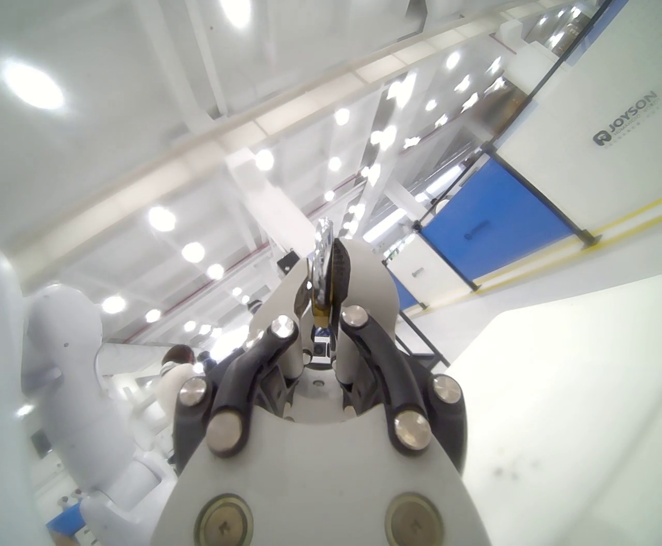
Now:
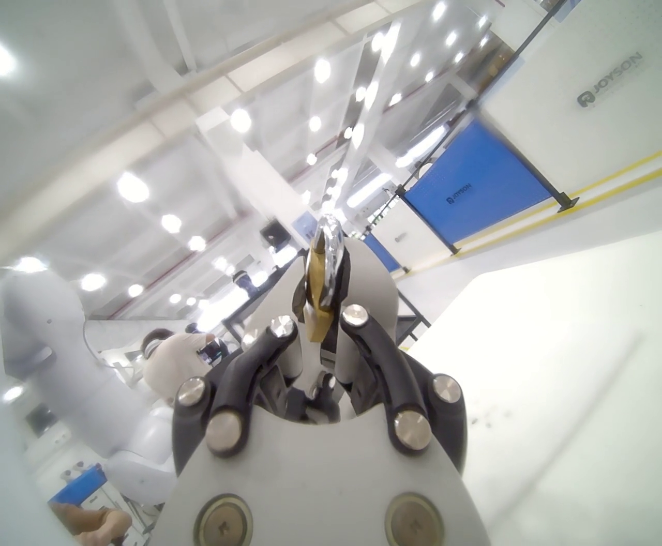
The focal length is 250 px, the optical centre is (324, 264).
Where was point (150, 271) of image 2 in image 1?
[169, 297]
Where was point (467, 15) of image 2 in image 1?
[480, 64]
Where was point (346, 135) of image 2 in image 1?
[363, 174]
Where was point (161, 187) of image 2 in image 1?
[187, 218]
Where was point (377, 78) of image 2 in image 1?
[393, 123]
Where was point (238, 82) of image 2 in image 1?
[264, 126]
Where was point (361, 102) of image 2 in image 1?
[377, 144]
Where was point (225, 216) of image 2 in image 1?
[244, 248]
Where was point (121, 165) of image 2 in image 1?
[152, 197]
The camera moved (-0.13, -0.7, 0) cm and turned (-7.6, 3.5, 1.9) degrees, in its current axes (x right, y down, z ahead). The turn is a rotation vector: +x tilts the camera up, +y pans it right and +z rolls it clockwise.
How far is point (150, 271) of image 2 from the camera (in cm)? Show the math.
Match in image 1: (169, 297)
Lens distortion: small
Without the rotation = (169, 297) rotated by (7.6, -3.5, -1.9) degrees = (149, 270)
Parallax in x = 149 - 150 = -1 px, too small to triangulate
Depth by eye ≈ 387.3 cm
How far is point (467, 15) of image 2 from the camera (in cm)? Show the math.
Match in image 1: (480, 64)
Lens distortion: too large to triangulate
Depth by eye ≈ 325.2 cm
